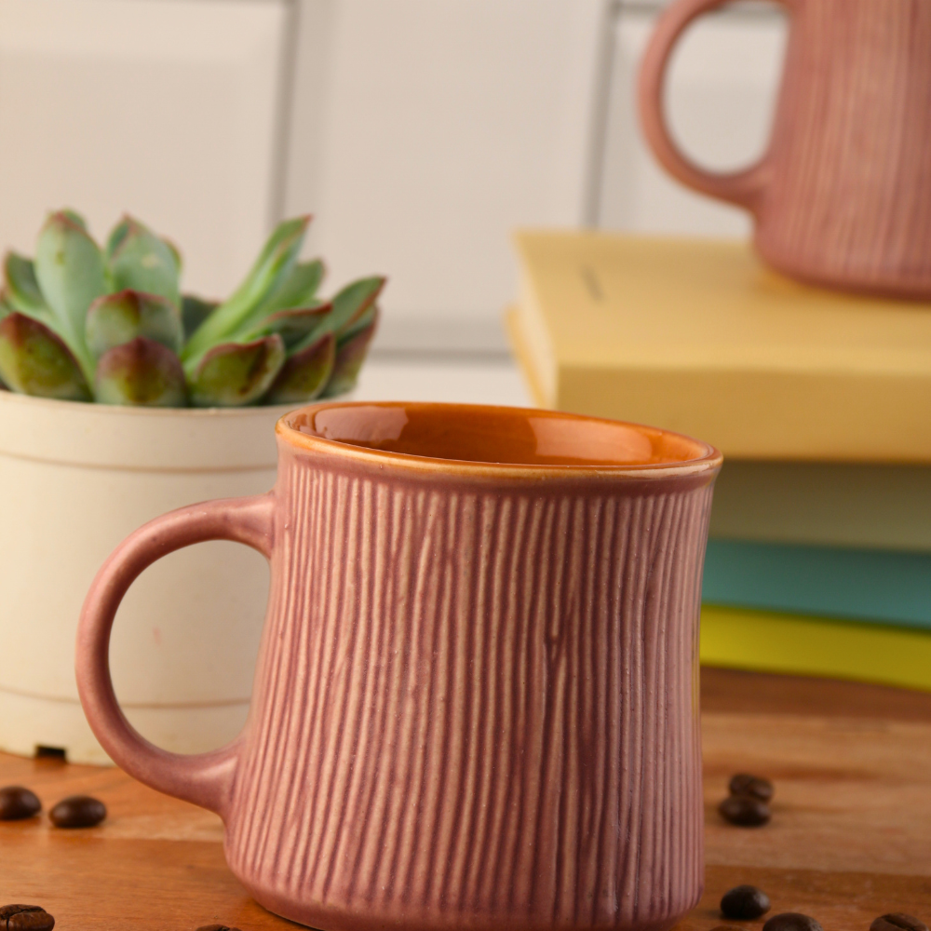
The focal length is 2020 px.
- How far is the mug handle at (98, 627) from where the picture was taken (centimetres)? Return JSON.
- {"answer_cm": 37.6}
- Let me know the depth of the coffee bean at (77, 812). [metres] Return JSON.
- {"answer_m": 0.420}
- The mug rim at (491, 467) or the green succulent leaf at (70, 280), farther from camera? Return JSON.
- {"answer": "green succulent leaf"}
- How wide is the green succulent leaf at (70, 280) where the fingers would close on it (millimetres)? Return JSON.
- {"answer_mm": 15}
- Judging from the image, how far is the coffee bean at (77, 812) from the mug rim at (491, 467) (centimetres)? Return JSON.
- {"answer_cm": 13.2}
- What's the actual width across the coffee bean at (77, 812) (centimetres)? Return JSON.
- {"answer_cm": 0.7}
